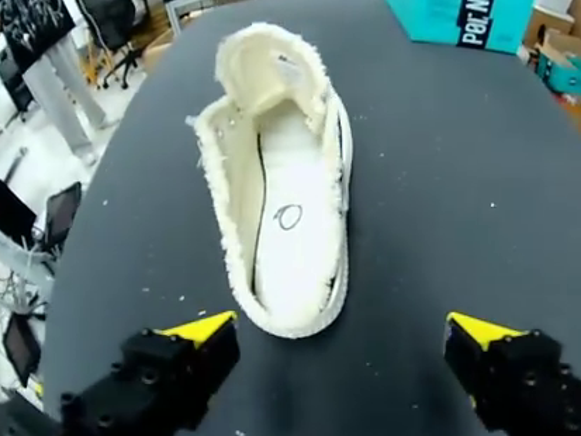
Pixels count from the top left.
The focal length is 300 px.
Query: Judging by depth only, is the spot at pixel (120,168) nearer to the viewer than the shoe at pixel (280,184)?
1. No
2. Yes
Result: 1
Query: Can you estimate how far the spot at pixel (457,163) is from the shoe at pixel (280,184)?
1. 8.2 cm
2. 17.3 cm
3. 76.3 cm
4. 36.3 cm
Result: 2
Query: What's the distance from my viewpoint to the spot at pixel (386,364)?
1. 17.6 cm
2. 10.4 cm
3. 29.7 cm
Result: 1
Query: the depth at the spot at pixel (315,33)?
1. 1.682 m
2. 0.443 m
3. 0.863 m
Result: 2
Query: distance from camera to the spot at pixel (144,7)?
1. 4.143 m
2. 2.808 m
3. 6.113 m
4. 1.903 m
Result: 4
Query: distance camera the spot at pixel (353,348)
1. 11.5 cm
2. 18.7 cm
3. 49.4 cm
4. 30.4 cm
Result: 2
